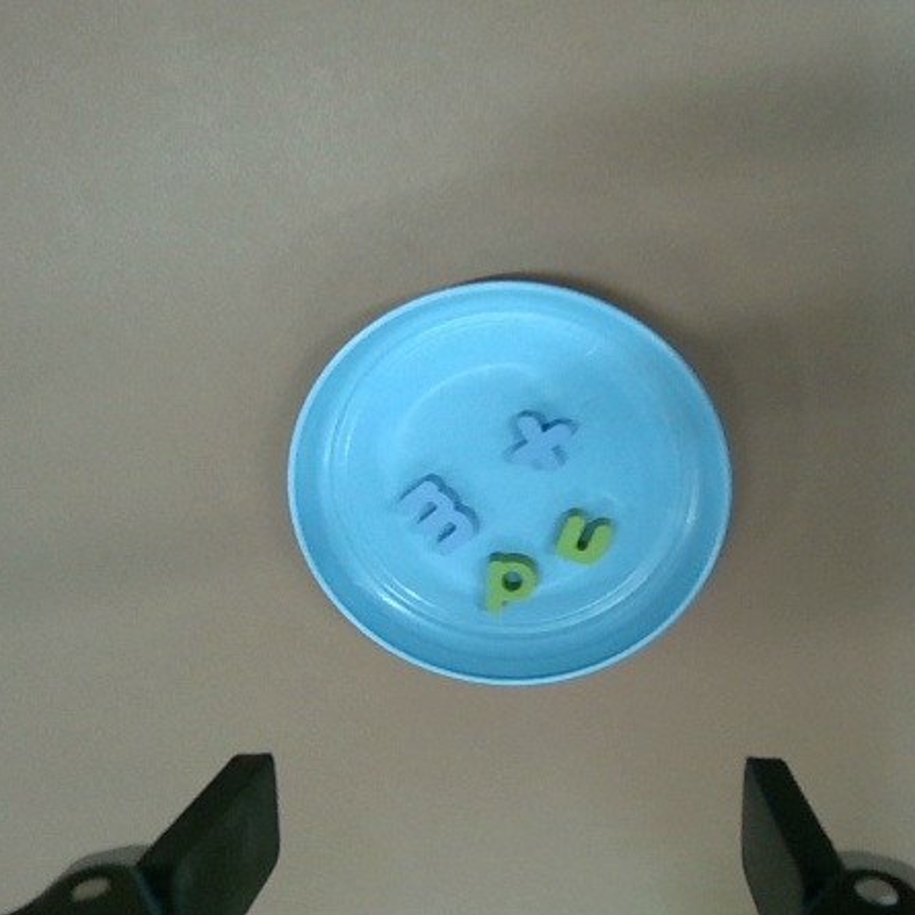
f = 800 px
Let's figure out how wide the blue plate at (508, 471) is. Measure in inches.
7.7 in

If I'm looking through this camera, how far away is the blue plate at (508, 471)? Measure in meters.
0.379 m

